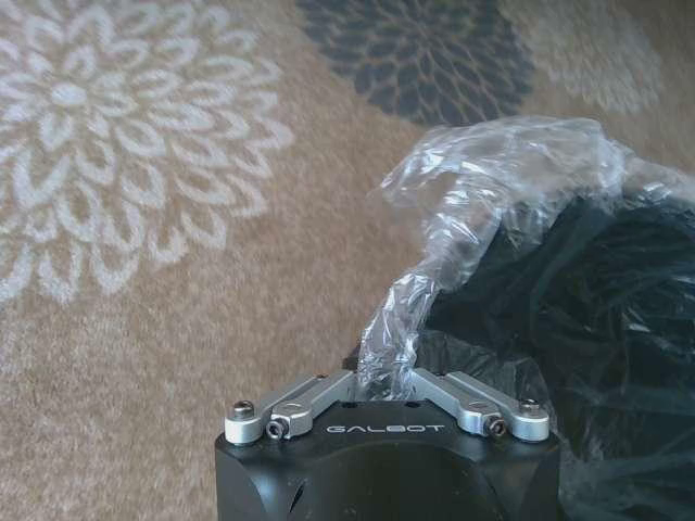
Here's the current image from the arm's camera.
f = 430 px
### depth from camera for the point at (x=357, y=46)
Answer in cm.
Depth: 57.6 cm.

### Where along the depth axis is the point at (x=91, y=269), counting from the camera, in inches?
Depth: 14.7 in.

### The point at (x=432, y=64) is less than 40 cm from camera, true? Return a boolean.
False

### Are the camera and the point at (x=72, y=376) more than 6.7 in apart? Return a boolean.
True

